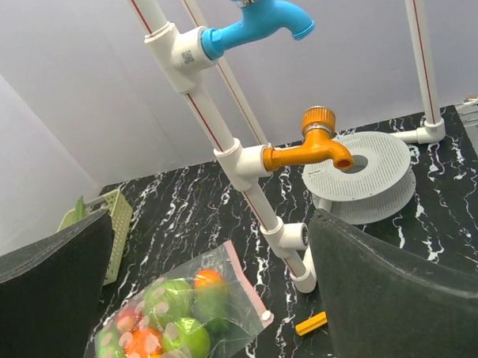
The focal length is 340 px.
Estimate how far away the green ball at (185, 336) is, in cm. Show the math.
Real size ~ 7.9 cm
Opposite edges: (164, 331), (211, 342)
Size in the image = sqrt((211 - 164)**2 + (342 - 331)**2) = 48 px
Distance from the camera = focal length * real size / size in the image = 340 * 7.9 / 48 = 56.0 cm
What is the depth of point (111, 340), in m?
0.586
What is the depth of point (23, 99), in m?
1.103
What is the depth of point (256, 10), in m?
0.279
